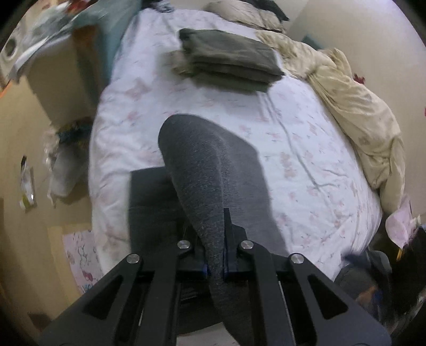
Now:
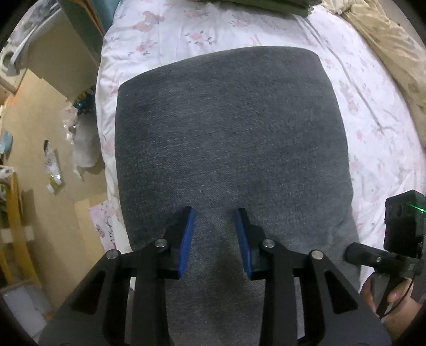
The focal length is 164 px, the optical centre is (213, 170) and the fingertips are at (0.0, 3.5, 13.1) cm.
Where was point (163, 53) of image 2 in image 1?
[146, 128]
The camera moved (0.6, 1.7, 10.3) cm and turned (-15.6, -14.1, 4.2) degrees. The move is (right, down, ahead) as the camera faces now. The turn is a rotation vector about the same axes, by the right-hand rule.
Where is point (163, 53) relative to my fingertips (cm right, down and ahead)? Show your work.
Match in image 1: (146, 128)
Lens distortion: too large to triangulate
Depth ~ 19.2 cm
Right of the camera ~ -7.5 cm
Down from the camera ~ -17.5 cm
Offset = (right, down, depth) - fingertips = (-7.5, -17.5, 19.2) - (0.0, 3.5, 13.1) = (-7.5, -21.0, 6.1) cm
Between the fingers? no
